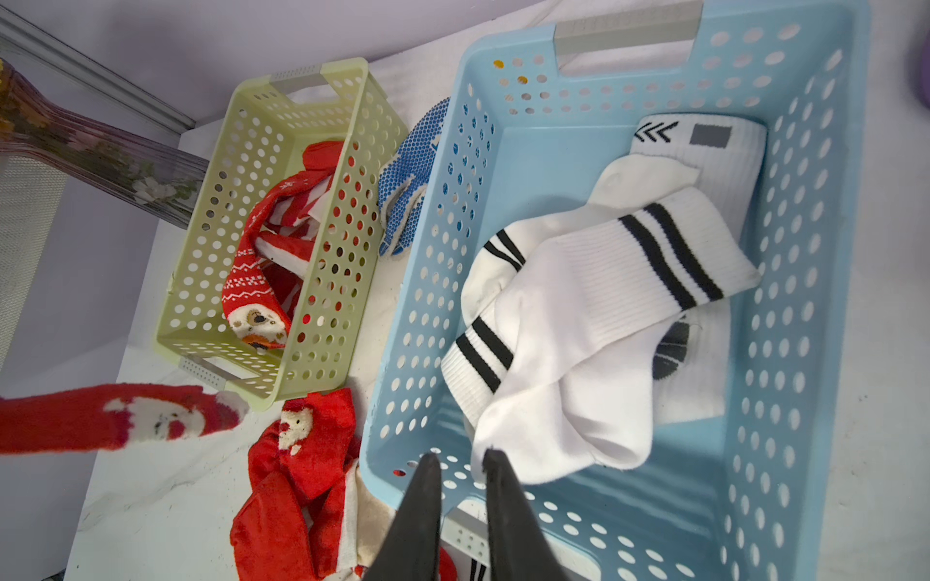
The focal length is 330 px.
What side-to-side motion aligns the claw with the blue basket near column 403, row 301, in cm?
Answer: Left 3.8 centimeters.
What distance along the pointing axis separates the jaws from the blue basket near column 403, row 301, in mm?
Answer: 125 millimeters.
